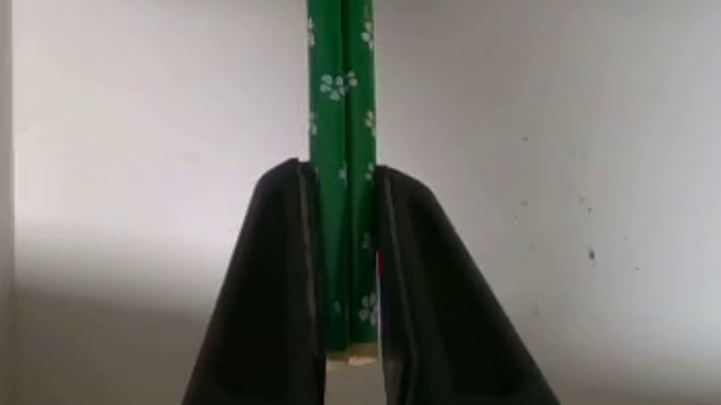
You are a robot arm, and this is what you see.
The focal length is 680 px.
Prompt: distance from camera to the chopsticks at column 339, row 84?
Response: 12.5 centimetres

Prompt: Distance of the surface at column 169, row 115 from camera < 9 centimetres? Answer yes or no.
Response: No

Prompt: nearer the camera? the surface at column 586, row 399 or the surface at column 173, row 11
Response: The surface at column 173, row 11

